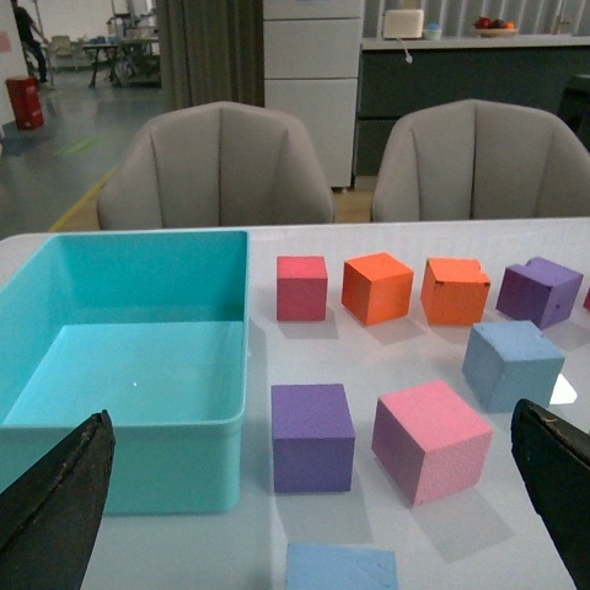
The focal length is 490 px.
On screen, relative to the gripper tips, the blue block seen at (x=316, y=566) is lower.
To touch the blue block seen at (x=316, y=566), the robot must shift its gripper 0.026 metres right, 0.190 metres down and 0.082 metres forward.
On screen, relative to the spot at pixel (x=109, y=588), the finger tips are higher.
